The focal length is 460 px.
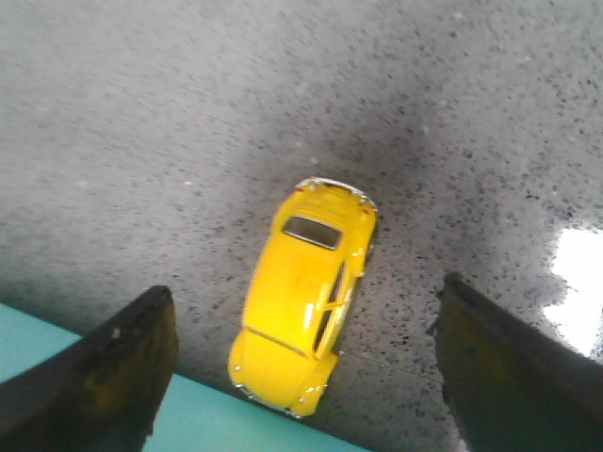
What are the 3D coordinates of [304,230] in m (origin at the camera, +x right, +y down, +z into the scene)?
(0.001, 0.009, 0.188)

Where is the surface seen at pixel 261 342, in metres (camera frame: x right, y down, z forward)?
(-0.017, 0.056, 0.192)

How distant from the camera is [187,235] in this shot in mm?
245

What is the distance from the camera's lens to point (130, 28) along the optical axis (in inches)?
10.27

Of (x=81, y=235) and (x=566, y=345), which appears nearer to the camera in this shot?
(x=566, y=345)

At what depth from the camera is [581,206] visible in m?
0.19

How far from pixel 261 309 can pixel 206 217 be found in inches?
2.91

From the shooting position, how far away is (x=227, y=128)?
239 millimetres

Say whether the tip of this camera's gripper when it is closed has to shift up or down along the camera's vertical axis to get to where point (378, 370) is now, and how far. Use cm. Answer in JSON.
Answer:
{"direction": "down", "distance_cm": 4.1}

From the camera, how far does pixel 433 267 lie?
203mm

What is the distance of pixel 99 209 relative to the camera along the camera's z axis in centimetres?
26.6

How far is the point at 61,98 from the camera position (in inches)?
10.87

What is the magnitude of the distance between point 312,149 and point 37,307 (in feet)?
0.63

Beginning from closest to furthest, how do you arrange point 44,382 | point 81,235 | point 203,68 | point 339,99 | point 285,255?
point 44,382, point 285,255, point 339,99, point 203,68, point 81,235

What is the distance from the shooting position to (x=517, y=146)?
0.636 feet

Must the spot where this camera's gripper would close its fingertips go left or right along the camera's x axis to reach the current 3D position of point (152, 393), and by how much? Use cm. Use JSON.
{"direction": "left", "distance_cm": 2.8}

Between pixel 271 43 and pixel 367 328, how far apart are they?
0.477 feet

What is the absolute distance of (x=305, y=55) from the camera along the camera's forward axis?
0.23 metres

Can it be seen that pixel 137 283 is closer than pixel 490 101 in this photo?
No

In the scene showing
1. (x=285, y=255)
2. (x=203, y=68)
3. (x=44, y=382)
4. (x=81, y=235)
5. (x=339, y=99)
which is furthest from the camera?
(x=81, y=235)

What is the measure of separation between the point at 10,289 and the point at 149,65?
0.528 feet

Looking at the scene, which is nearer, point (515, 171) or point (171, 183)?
point (515, 171)

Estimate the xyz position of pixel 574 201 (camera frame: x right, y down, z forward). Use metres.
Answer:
(0.108, -0.002, 0.187)

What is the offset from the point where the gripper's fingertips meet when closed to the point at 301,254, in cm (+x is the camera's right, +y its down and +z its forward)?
(0.0, -1.4, 6.8)

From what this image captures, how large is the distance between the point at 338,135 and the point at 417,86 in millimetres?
41

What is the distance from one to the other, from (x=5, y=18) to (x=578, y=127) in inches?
12.86

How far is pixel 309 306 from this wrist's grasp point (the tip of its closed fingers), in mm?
63
